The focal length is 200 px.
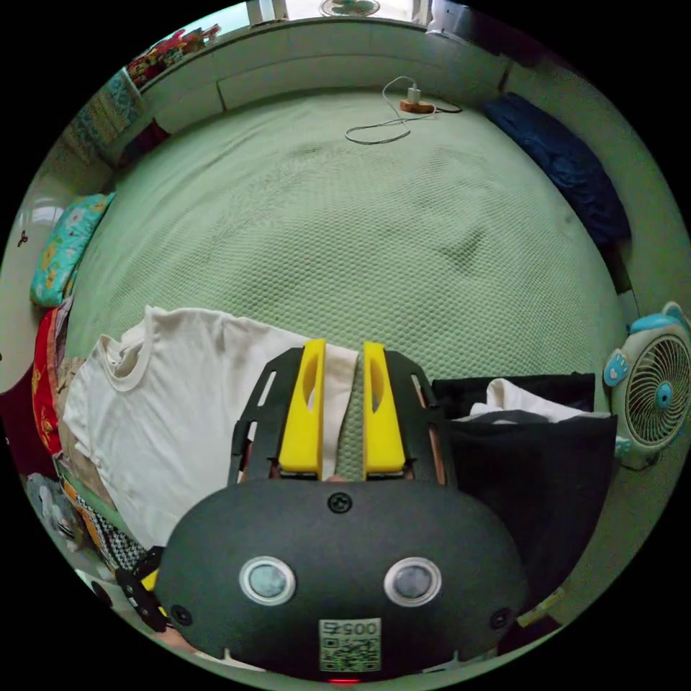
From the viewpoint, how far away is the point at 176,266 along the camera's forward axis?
272 millimetres

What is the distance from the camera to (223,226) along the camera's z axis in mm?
286

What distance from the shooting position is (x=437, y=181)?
0.298m

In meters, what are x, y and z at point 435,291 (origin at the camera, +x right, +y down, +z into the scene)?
(0.117, -0.077, 0.247)

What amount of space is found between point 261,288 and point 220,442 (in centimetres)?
22.1

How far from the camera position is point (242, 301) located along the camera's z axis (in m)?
0.255

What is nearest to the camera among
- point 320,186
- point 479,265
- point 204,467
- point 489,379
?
point 489,379

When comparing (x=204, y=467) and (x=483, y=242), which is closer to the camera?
(x=204, y=467)

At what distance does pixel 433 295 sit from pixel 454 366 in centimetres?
9.6

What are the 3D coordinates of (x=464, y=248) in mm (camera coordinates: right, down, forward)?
(185, -158, 264)

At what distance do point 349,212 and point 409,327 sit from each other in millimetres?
208

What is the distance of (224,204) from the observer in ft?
0.994

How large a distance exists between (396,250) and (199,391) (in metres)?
0.347

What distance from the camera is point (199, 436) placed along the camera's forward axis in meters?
0.229

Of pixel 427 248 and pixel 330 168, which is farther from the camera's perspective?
pixel 330 168

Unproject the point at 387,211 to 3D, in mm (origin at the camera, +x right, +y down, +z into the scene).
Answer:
(65, -221, 278)

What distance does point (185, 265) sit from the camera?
27.1cm

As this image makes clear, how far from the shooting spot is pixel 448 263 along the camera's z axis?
25.8cm

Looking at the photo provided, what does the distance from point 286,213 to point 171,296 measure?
244 millimetres

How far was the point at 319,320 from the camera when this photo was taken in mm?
246

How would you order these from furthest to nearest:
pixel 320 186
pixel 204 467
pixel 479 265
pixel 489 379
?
pixel 320 186 → pixel 479 265 → pixel 204 467 → pixel 489 379

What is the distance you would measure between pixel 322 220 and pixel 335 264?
9.0cm

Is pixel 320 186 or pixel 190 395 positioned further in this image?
pixel 320 186
